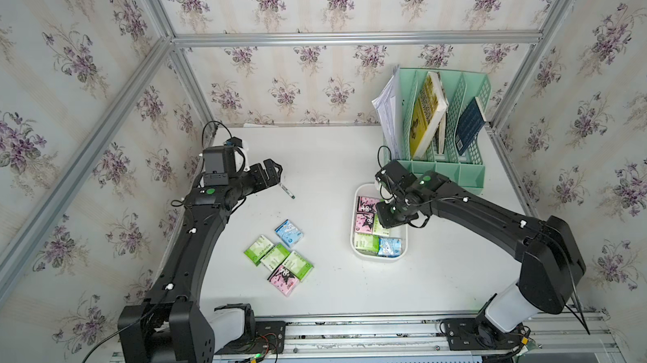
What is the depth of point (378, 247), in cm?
87.1
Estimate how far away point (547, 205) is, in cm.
98.4
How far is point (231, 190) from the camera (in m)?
0.596
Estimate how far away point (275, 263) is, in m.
0.845
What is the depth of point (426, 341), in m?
0.746
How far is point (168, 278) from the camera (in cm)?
43.0
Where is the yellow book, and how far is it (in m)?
(422, 134), 1.010 m
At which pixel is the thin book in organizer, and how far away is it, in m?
(442, 134), 1.055 m
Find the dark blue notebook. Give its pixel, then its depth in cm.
(467, 130), 108.7 cm
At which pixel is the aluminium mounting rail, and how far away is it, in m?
(553, 333), 0.770 m
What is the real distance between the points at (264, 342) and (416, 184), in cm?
54.6
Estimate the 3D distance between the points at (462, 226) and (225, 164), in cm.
48.6
